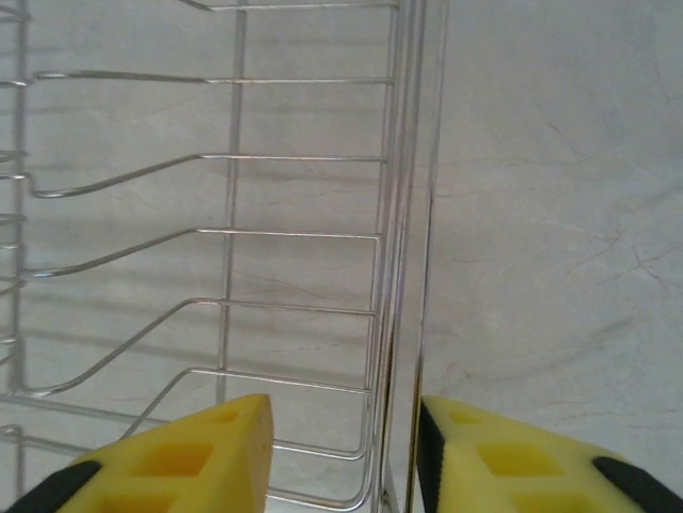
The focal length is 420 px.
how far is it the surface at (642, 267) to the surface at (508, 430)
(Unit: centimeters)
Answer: A straight line from the surface at (642, 267) to the surface at (508, 430) would be 13.4 centimeters long.
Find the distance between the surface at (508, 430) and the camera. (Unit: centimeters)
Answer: The camera is separated from the surface at (508, 430) by 7.2 centimeters.
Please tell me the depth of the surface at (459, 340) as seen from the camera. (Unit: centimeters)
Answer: The surface at (459, 340) sits 18.2 centimeters from the camera.
